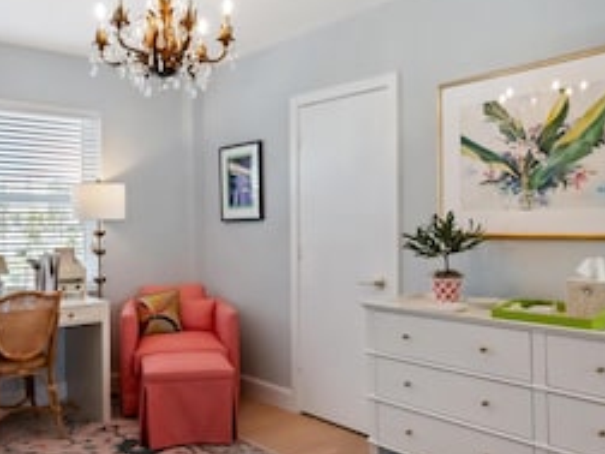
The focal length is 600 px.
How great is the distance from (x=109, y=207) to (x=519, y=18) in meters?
2.47

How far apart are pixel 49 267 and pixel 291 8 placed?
2176 millimetres

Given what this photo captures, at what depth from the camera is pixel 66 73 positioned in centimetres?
392

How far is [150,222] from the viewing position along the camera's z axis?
4311 mm

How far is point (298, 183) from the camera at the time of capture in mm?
3840

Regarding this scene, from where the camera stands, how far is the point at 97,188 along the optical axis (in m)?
3.66

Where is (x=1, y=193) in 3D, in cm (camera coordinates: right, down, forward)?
(-200, -22, 365)

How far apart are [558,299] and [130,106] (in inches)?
118

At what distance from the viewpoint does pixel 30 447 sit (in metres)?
3.00

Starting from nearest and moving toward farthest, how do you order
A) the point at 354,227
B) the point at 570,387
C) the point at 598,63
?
the point at 570,387
the point at 598,63
the point at 354,227

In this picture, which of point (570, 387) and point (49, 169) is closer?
point (570, 387)

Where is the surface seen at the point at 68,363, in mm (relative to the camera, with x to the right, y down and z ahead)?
(-1598, 922, 3819)

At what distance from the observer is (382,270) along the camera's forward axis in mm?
3426

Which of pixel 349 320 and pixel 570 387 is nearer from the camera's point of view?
pixel 570 387

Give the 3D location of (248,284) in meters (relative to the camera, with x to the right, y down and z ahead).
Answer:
(-0.42, 0.40, 4.17)

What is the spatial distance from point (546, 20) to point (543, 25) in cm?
2

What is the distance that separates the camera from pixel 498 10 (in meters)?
2.94

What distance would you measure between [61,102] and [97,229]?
92 cm

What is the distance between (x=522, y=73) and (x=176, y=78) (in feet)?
5.01

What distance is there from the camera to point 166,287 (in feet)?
13.5

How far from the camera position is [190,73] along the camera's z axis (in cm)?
236

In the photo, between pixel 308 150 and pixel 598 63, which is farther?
pixel 308 150

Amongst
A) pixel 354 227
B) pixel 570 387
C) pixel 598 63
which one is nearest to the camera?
pixel 570 387
